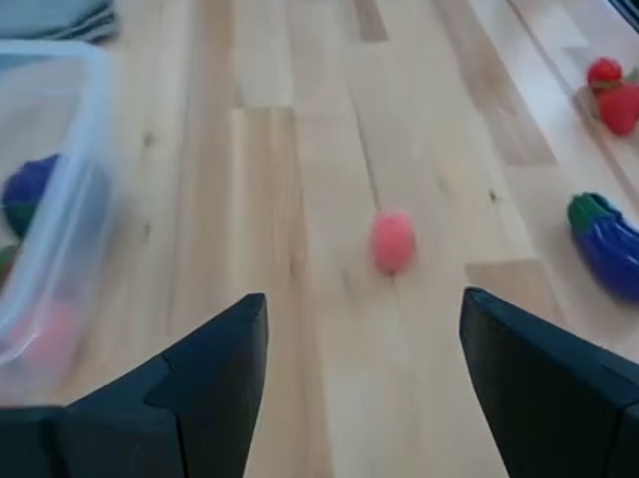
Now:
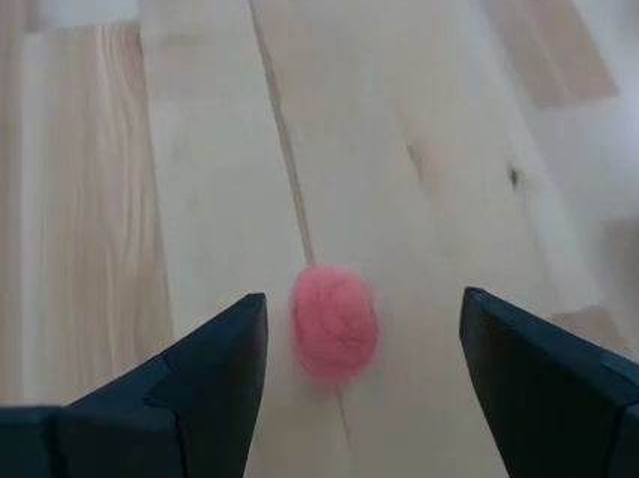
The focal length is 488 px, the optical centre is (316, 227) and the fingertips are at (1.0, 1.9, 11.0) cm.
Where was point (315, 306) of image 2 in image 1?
[383, 228]
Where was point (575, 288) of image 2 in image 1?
[522, 250]
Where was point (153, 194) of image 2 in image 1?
[299, 186]
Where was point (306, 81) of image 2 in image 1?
[382, 142]
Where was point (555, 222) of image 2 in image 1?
[514, 219]
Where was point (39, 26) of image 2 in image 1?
[241, 106]
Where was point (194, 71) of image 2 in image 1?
[322, 133]
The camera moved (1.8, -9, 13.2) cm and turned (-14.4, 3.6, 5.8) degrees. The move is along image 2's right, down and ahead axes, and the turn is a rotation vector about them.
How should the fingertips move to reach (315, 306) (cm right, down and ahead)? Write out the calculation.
Same point in image 1: (383, 228)
Lens distortion: small
With the camera's turn undone = (383, 228) rotated by (14.4, -3.6, -5.8) degrees = (347, 98)
Shift in y = 98 − 306 = -208 px
Pixels from centre = 98 − 227 = -129 px
Depth = (focal length × move down − pixels from centre × move ahead) ÷ shift = (488 × (-9) − (-129) × 13.2) ÷ (-208) = (-4392 − (-1702.8)) ÷ (-208) = -2689.2 ÷ (-208) = 12.9 cm
Right of the camera = (x − centre x) × depth ÷ focal length = (315 − 316) × 12.9 ÷ 488 = 0.0 cm
Down from the camera = (y − centre y) × depth ÷ focal length = (306 − 227) × 12.9 ÷ 488 = 2.1 cm
From the fingertips = (right, down, depth) − fingertips = (0.0, 2.1, 12.9) − (1.0, 1.9, 11.0) = (-1.0, 0.2, 1.9) cm
Would closing now pinch that exact spot? no
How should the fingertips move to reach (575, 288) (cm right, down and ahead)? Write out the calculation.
Same point in image 1: (522, 250)
Lens distortion: small
With the camera's turn undone = (522, 250) rotated by (14.4, -3.6, -5.8) degrees = (486, 107)
Shift in y = 107 − 288 = -181 px
Pixels from centre = 107 − 227 = -120 px
Depth = (focal length × move down − pixels from centre × move ahead) ÷ shift = (488 × (-9) − (-120) × 13.2) ÷ (-181) = (-4392 − (-1584)) ÷ (-181) = -2808 ÷ (-181) = 15.5 cm
Right of the camera = (x − centre x) × depth ÷ focal length = (575 − 316) × 15.5 ÷ 488 = 8.2 cm
Down from the camera = (y − centre y) × depth ÷ focal length = (288 − 227) × 15.5 ÷ 488 = 1.9 cm
From the fingertips = (right, down, depth) − fingertips = (8.2, 1.9, 15.5) − (1.0, 1.9, 11.0) = (7.2, 0.0, 4.5) cm
Would closing now pinch that exact spot? no
